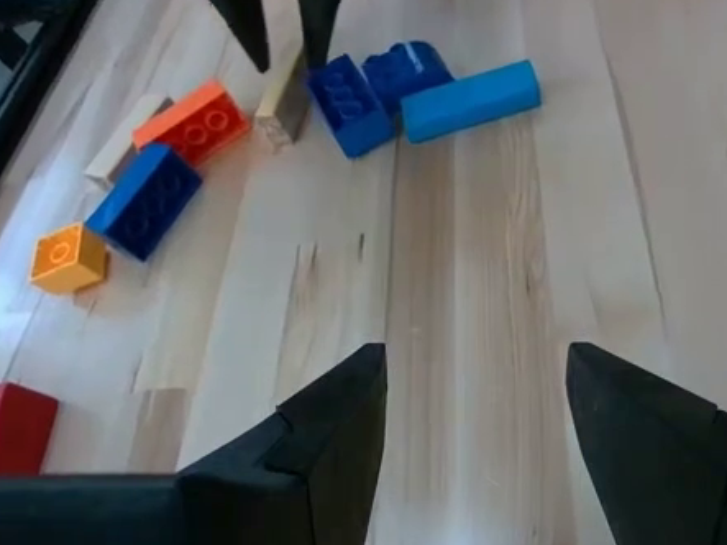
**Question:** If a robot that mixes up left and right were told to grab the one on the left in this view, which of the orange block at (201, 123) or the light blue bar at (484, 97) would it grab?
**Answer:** the light blue bar

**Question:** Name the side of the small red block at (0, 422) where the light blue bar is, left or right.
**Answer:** right

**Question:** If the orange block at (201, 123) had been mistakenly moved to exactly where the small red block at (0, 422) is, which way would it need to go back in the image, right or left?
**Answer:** right

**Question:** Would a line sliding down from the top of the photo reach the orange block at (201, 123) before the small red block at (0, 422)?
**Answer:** yes

